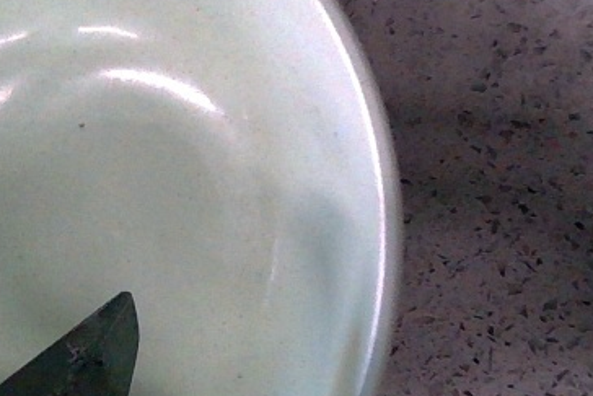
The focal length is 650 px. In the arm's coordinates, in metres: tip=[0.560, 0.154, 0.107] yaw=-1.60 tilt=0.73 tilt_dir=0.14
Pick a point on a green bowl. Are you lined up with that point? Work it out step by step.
Green bowl: at (95, 85)
Where the gripper would land if lowered straight down: (390, 311)
Offset right in the picture ≈ -0.070 m
Offset up in the picture ≈ 0.049 m
Picture right, in the arm's axes = (cos(yaw), sin(yaw)) = (cos(-1.60), sin(-1.60)) = (-0.029, -1.000)
Picture up, in the arm's axes = (-sin(yaw), cos(yaw)) = (1.000, -0.029)
Move = offset right × picture right + offset up × picture up = -0.070 × (-0.029, -1.000) + 0.049 × (1.000, -0.029) = (0.051, 0.069) m
New position = tip + move = (0.560, 0.154) + (0.051, 0.069) = (0.611, 0.223) m
Length of the move = √(0.051² + 0.069²) = 0.086 m
Lined up (within 0.02 m)? 0.086 ≥ 0.02, so no
